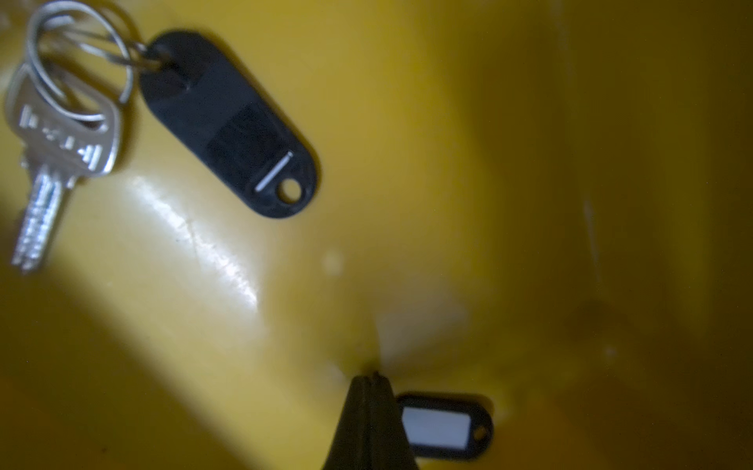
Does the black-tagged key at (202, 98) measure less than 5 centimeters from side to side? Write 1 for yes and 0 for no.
1

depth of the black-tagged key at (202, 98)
6.5 centimeters.

